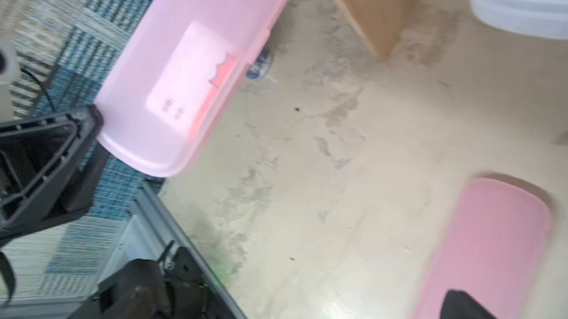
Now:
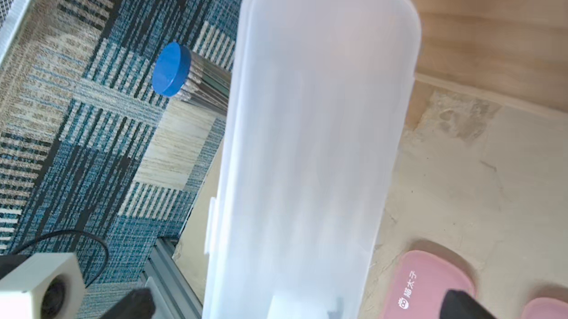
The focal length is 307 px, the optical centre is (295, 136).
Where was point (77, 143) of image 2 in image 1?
[75, 70]
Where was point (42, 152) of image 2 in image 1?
[42, 73]
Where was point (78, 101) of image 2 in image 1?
[79, 29]
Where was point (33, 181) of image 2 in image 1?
[31, 100]
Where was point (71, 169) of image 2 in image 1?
[67, 95]
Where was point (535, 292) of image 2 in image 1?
[473, 179]
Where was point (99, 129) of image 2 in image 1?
[96, 60]
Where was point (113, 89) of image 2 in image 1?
[113, 23]
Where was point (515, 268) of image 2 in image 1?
[459, 162]
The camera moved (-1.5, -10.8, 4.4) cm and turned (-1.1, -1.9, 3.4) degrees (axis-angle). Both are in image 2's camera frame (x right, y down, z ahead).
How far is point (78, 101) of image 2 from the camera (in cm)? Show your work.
Same point in image 1: (79, 29)
Lens distortion: small, but non-square pixels can throw off triangulation
Estimated depth ≈ 49.6 cm
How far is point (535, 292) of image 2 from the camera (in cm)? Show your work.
Same point in image 1: (473, 179)
Lens distortion: small, but non-square pixels can throw off triangulation
Estimated depth ≈ 28.0 cm
